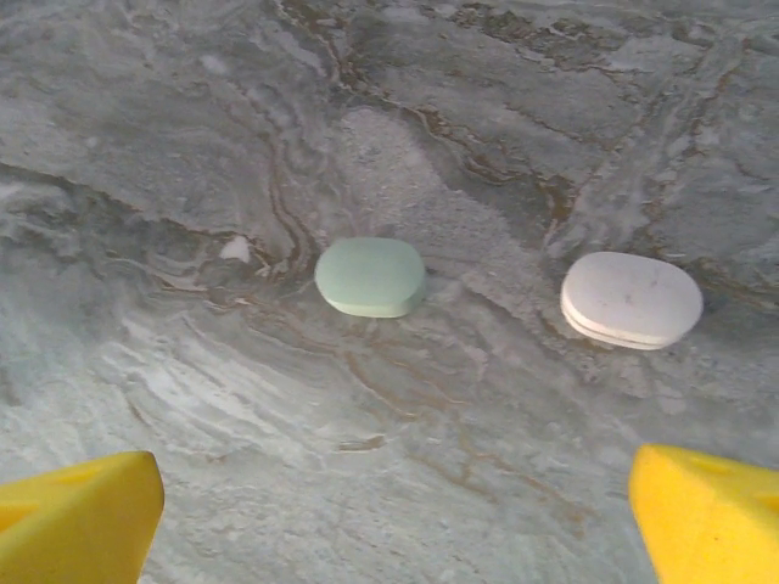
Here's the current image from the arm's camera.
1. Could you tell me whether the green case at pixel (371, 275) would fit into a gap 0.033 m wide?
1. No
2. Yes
1
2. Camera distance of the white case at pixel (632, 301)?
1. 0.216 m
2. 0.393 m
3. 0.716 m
1
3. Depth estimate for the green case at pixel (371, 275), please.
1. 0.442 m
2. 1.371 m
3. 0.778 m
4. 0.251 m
4
